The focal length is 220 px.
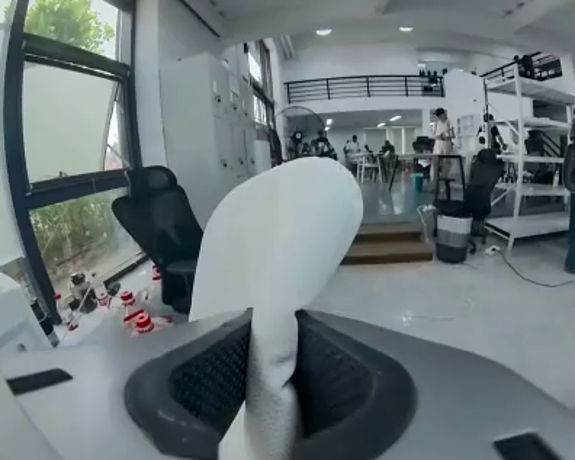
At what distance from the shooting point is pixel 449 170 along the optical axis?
8.972 ft

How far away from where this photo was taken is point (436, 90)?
508.5 cm

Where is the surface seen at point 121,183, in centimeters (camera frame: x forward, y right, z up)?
(132.7, -121.0, 31.1)

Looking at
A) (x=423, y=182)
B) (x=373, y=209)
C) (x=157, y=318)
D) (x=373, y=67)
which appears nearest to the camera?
(x=157, y=318)

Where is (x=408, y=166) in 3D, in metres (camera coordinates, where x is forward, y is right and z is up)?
(5.192, 3.185, 1.594)

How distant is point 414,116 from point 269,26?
5.534 meters

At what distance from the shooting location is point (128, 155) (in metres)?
1.386

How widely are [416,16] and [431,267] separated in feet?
9.196

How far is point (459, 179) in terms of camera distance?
8.897 feet

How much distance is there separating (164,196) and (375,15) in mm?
2834

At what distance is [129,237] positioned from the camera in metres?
1.569

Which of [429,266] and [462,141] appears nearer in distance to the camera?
[429,266]

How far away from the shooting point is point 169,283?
1.016 m

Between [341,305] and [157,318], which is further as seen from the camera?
[341,305]

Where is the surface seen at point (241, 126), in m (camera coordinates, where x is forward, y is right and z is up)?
(1.767, -0.400, 0.904)

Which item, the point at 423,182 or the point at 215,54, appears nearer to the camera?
the point at 215,54

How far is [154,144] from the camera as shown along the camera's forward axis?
4.525 feet

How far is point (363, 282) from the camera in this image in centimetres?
185.8

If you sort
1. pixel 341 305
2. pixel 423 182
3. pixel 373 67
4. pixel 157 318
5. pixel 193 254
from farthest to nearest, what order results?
pixel 373 67
pixel 423 182
pixel 341 305
pixel 193 254
pixel 157 318

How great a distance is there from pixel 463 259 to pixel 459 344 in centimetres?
116.8

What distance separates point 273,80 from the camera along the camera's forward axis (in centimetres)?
560.8

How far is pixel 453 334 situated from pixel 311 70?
6.896 m

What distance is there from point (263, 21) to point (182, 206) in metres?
2.437
